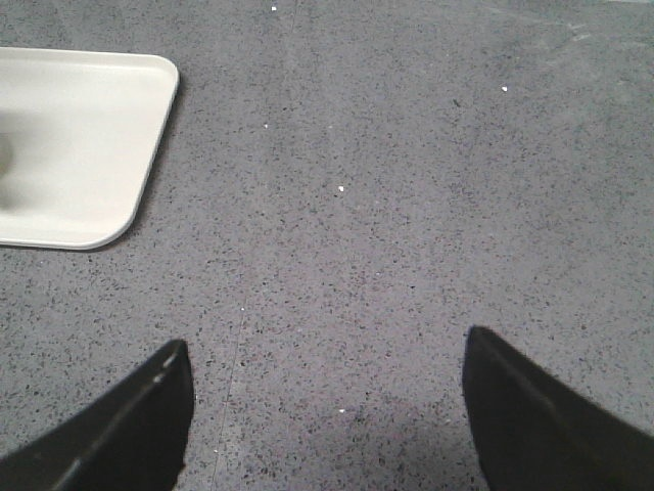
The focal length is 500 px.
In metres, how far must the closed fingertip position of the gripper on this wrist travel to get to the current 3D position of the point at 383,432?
0.22

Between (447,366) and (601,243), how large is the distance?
0.539ft

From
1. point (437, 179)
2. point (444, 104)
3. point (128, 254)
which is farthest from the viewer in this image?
point (444, 104)

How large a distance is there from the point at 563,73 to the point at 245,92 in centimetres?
31.5

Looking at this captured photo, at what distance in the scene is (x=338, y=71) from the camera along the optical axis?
19.72 inches

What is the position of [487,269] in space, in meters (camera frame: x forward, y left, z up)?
(0.375, -0.122, -0.027)

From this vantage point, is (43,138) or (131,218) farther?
(43,138)

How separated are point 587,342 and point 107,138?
41.0 cm

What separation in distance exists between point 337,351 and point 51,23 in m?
0.47

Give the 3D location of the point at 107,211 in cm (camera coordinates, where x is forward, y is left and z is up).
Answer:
(39.7, 17.0, 1.8)

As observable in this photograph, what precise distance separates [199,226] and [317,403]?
16.4cm

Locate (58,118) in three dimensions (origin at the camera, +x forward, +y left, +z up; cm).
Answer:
(45.4, 23.7, 10.3)

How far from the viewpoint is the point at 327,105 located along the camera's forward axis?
473 mm

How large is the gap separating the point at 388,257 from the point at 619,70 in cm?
33.3

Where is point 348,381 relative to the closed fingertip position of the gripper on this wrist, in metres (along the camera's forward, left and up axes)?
(0.210, -0.013, -0.064)

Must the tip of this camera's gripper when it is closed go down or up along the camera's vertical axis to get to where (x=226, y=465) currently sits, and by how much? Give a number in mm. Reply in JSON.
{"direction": "down", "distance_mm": 104}

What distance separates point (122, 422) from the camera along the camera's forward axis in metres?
0.08

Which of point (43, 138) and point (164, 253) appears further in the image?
point (43, 138)

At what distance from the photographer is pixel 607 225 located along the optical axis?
400 mm

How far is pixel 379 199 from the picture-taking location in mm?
410

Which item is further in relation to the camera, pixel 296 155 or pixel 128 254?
pixel 296 155

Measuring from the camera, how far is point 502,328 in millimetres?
349

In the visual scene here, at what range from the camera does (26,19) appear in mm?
540

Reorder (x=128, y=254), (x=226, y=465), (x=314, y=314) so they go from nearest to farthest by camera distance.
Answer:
(x=226, y=465), (x=314, y=314), (x=128, y=254)

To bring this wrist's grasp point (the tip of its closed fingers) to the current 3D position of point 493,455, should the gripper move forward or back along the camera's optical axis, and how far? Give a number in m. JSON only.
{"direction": "back", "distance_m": 0.017}

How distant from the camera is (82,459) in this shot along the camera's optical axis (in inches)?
2.72

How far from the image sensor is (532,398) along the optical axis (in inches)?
3.26
